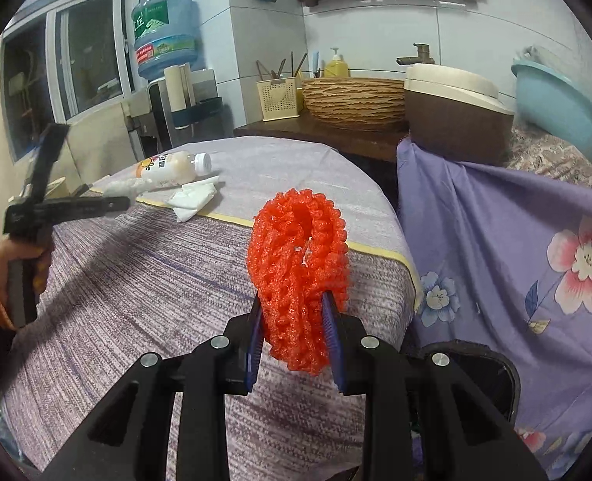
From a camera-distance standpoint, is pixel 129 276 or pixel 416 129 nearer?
pixel 129 276

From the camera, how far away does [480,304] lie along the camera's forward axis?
1.181 feet

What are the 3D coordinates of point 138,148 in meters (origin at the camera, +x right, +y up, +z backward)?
(-0.739, 0.430, -0.886)

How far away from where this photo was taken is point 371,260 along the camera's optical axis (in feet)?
0.689

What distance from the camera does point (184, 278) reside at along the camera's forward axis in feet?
0.695

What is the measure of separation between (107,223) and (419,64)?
642 mm

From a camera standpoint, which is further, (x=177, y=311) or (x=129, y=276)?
(x=129, y=276)

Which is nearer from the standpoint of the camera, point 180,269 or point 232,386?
point 232,386

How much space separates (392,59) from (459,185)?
650 millimetres

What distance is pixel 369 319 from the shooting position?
0.163 meters

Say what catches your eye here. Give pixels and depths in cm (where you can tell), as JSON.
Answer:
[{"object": "blue basin", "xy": [558, 98]}, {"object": "brown-and-cream box", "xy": [453, 110], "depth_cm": 30.3}, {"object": "purple flowered cloth", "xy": [507, 238]}, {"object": "red foam net", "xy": [299, 266]}, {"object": "dark trash bin", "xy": [484, 367]}]

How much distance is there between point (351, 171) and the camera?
357 millimetres

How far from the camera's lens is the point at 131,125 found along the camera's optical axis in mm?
809

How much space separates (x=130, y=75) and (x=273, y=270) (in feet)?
4.122

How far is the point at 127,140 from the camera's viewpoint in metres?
0.835

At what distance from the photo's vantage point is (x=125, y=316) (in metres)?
0.175

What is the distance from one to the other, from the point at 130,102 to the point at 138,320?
1.019m

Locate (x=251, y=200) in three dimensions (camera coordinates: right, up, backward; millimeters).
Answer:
(-59, 54, -312)
